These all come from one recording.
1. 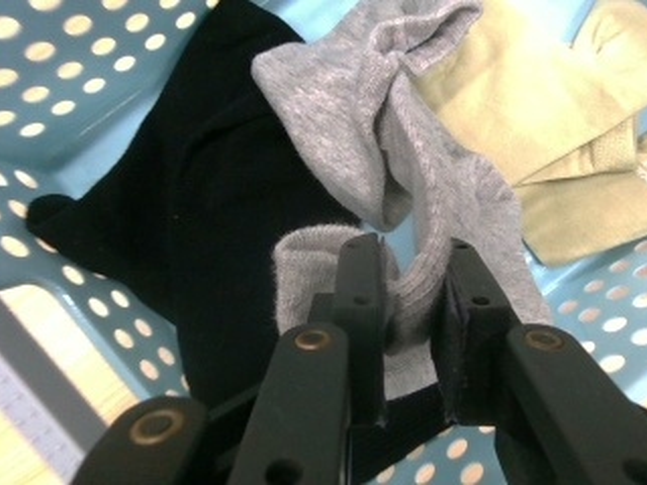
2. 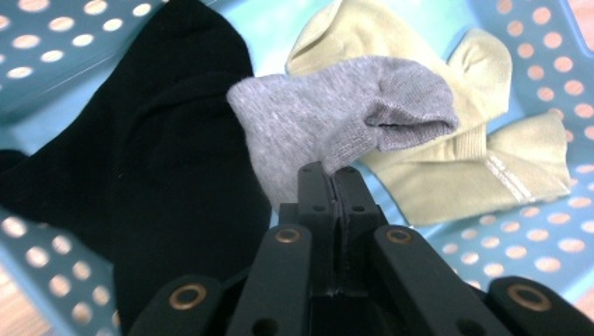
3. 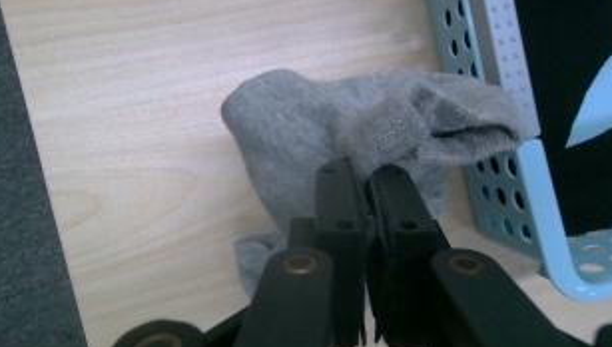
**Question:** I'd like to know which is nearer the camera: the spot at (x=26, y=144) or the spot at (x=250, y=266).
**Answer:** the spot at (x=250, y=266)

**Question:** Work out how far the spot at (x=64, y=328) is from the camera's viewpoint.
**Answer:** 84.6cm

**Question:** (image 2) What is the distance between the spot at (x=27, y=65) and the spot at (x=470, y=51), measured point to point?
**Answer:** 23.2cm

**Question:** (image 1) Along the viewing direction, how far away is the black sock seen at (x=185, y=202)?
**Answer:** 18.7cm

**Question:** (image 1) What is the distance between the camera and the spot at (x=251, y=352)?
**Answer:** 19.4cm

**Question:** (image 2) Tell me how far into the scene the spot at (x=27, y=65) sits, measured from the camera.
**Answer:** 13.2cm

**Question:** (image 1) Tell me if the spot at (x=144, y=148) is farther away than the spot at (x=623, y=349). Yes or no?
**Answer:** yes

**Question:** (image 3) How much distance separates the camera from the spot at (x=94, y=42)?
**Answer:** 21.3cm

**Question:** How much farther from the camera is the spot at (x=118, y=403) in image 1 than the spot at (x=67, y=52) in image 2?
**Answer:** 7.3cm

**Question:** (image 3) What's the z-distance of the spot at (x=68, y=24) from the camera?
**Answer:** 21.1cm

